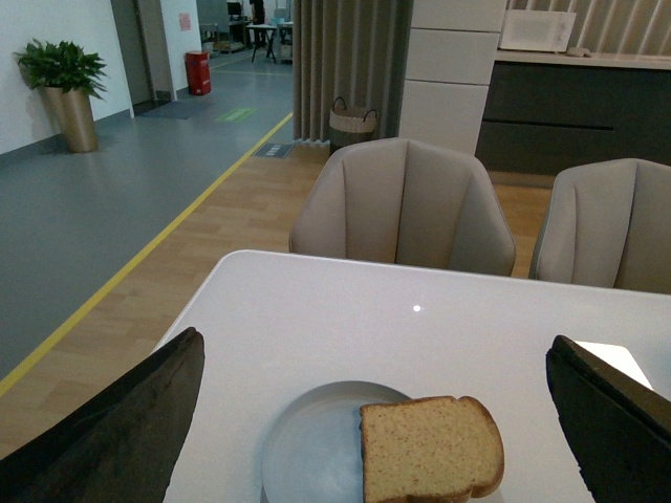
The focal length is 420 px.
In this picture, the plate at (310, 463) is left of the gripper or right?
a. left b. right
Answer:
a
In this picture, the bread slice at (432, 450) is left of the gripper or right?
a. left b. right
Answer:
b
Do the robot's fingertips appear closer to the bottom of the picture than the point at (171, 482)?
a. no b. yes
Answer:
a
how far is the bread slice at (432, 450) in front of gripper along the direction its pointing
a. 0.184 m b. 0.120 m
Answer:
a
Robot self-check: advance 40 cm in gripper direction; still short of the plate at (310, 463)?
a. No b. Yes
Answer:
a
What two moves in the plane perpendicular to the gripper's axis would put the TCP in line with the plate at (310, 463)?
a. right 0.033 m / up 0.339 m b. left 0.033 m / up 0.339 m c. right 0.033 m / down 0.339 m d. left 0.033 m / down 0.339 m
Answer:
d
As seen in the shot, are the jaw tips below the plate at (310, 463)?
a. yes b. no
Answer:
b
